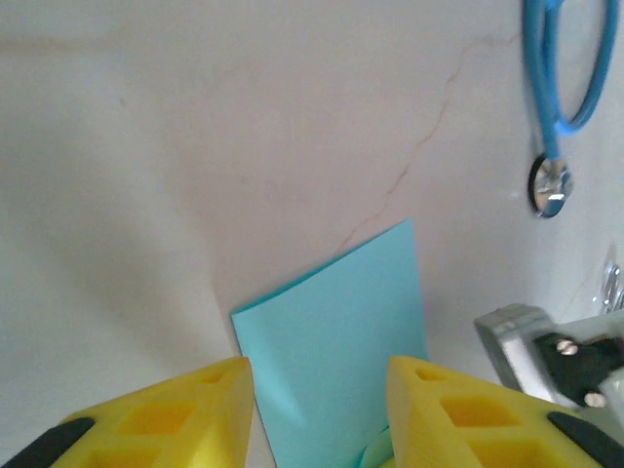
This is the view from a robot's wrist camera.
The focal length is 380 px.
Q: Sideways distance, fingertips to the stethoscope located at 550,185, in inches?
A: 6.2 inches to the right.
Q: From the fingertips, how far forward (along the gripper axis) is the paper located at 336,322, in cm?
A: 6.0 centimetres.
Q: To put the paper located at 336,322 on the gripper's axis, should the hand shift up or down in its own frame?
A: Down.
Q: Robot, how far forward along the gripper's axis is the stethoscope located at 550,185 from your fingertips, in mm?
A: 178 millimetres.
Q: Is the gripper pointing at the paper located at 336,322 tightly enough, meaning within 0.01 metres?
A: No.
